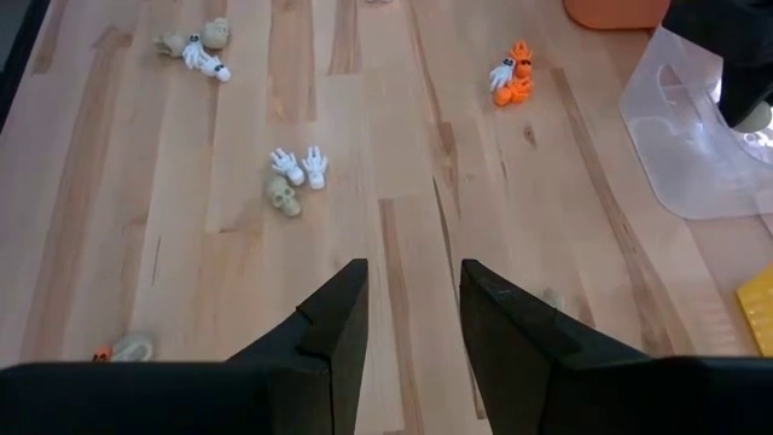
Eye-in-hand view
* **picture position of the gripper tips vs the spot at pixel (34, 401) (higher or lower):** Higher.
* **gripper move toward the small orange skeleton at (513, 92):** Right 9.6 centimetres / up 3.7 centimetres / forward 24.4 centimetres.
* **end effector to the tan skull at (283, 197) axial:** 17.6 centimetres.
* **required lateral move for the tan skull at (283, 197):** Left.
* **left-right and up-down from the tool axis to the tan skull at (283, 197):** Left 8.4 centimetres / down 3.3 centimetres.
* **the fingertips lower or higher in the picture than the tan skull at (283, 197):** Lower.
